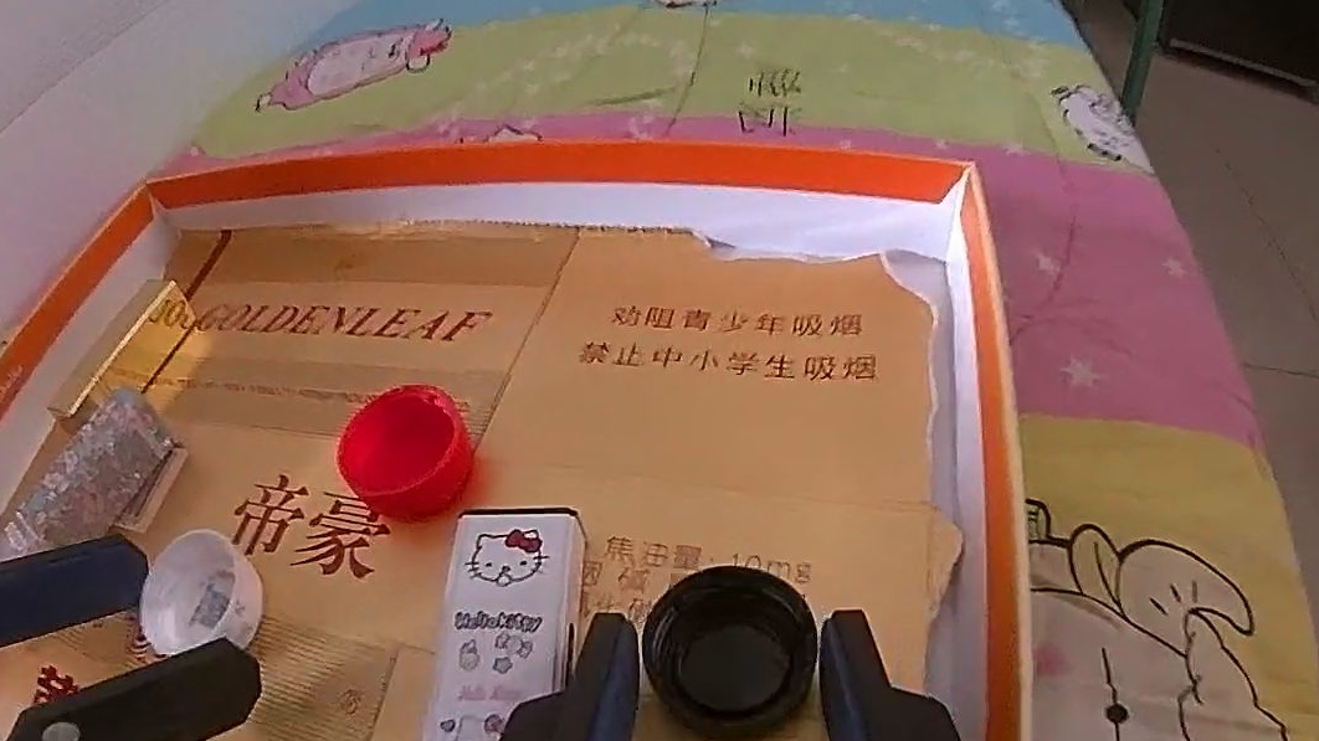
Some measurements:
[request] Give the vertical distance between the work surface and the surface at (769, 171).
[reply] About 26 mm.
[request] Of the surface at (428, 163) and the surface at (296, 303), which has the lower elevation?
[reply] The surface at (296, 303).
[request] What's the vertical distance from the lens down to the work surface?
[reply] About 133 mm.
